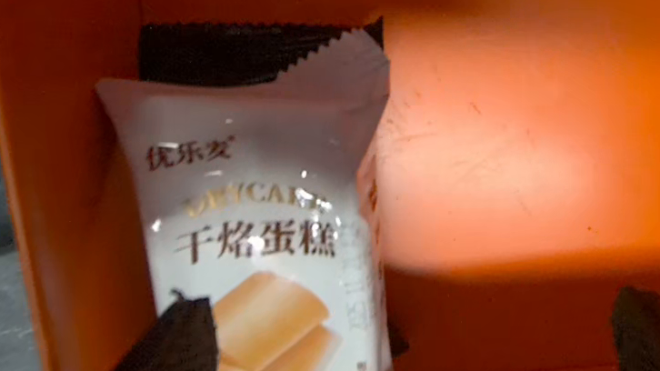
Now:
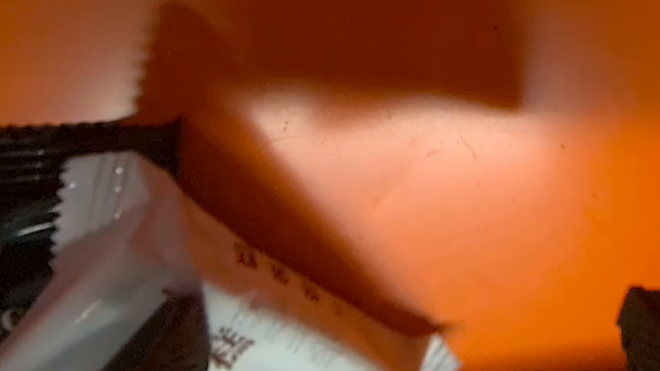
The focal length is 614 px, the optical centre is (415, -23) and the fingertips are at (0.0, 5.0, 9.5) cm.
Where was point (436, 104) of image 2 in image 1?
[587, 27]
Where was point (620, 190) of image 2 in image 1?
out of view
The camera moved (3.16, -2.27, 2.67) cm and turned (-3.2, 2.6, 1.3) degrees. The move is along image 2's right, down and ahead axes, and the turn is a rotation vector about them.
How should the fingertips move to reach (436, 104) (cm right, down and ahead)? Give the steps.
Match in image 1: (587, 27)
Lens distortion: small
Without the rotation = (587, 27) rotated by (3.2, -2.6, -1.3) degrees = (558, -11)
Disparity in x = 558 − 436 = 122 px
Pixels from centre = 558 − 415 = 143 px
Depth = (focal length × move right − pixels from centre × move ahead) / disparity = (614 × 3.16 − 143 × 2.67) / 122 = (1940.24 − 381.81) / 122 = 1558.43 / 122 = 12.8 cm
Right of the camera ≈ 0.4 cm
Down from the camera ≈ 2.5 cm
Offset = (right, down, depth) − fingertips = (0.4, 2.5, 12.8) − (0.0, 5.0, 9.5) = (0.4, -2.5, 3.3) cm
Would closing now pinch that exact spot? no
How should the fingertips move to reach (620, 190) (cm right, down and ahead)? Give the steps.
Match in image 1: out of view, so can't triangulate
Estimated depth ≈ 13.1 cm
Right of the camera ≈ 4.4 cm
Down from the camera ≈ 4.3 cm
Offset = (right, down, depth) − fingertips = (4.4, 4.3, 13.1) − (0.0, 5.0, 9.5) = (4.4, -0.7, 3.6) cm
Would closing now pinch that exact spot? no
